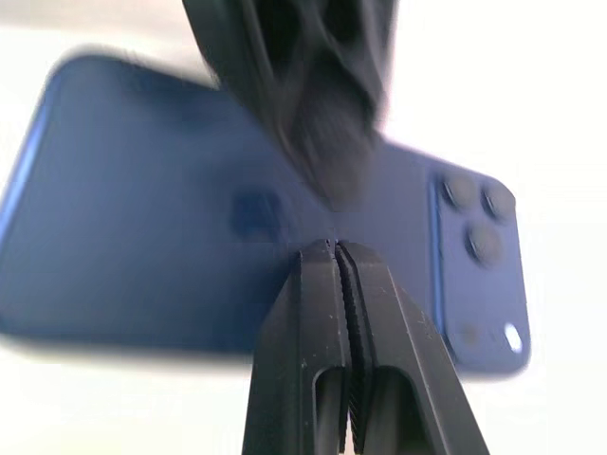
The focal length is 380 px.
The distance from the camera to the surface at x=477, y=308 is 125 millimetres.
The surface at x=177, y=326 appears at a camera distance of 84 millimetres.
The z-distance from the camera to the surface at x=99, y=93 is 94 millimetres.
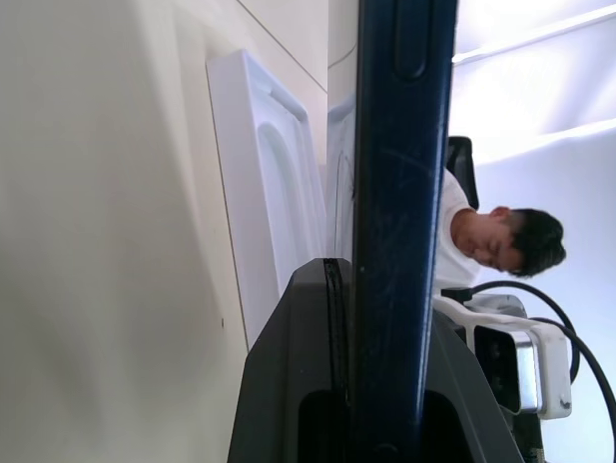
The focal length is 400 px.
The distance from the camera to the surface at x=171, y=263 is 146 millimetres.
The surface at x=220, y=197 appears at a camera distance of 195 millimetres.
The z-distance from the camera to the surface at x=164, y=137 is 159 millimetres.
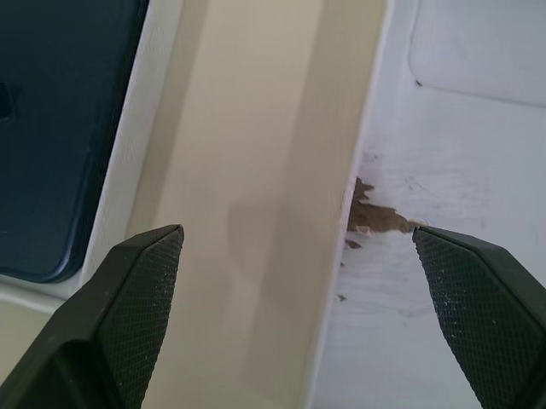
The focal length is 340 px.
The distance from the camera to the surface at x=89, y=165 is 122 millimetres.
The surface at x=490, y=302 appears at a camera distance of 68 millimetres.
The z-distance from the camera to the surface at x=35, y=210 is 119 millimetres.
